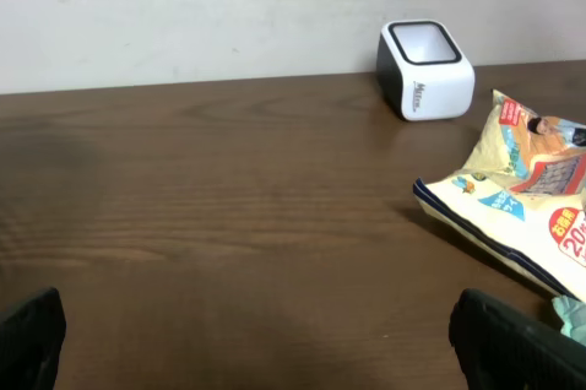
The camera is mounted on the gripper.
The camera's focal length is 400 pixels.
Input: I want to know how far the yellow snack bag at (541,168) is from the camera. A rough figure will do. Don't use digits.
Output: thirty-three centimetres
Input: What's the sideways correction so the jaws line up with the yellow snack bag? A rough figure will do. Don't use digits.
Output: right by twenty-four centimetres
